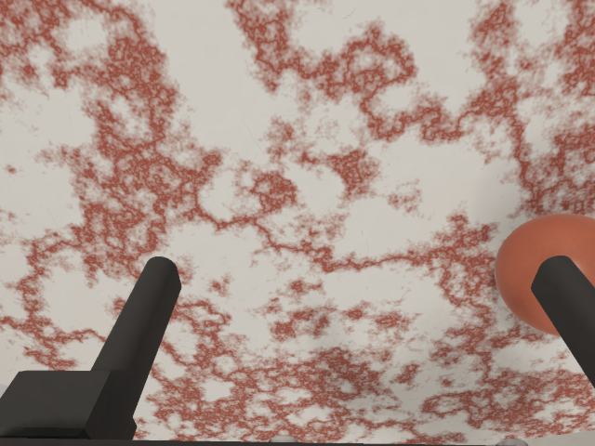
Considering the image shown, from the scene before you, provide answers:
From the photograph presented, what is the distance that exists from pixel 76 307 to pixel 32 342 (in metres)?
0.060

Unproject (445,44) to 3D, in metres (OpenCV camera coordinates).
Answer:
(0.070, -0.084, 0.183)

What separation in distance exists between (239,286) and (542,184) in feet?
0.640

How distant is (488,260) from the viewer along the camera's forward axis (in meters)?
0.251

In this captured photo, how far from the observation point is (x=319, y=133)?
0.207m

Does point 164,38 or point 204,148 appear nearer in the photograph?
point 164,38

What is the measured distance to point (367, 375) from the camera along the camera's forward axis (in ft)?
1.033

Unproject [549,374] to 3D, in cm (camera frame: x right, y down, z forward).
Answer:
(20.1, 12.1, 31.1)

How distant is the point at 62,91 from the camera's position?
7.79 inches

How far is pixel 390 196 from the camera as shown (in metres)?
0.227

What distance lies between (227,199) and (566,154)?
189mm

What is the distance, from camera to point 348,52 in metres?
0.186

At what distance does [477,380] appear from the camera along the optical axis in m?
0.316

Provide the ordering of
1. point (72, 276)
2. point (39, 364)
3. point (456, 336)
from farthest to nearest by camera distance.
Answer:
point (39, 364) > point (456, 336) > point (72, 276)

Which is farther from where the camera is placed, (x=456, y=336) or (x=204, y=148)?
(x=456, y=336)

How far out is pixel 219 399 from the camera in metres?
0.335

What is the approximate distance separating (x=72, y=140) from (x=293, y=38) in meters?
0.131
